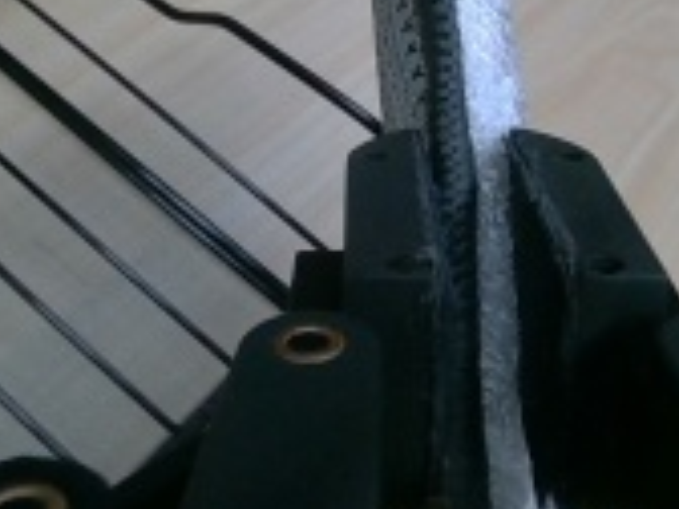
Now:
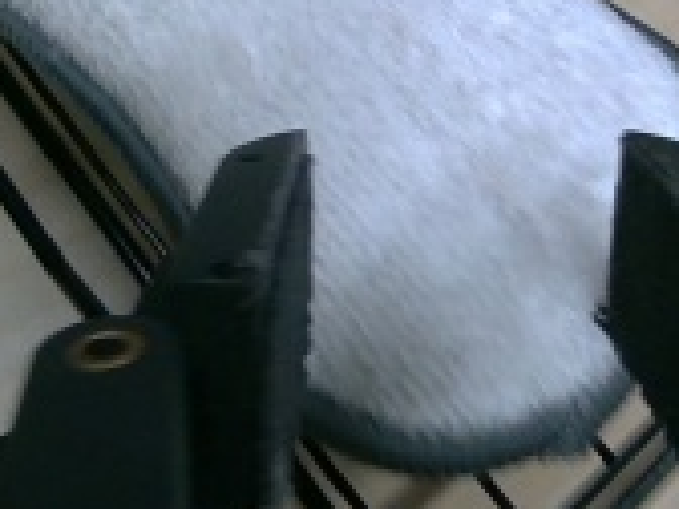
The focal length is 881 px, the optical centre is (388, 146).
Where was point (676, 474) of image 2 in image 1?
hidden
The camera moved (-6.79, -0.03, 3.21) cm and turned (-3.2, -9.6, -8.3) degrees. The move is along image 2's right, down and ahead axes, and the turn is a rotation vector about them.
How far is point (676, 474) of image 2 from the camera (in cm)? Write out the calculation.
In image 1: hidden, so can't triangulate
Depth ≈ 17.5 cm
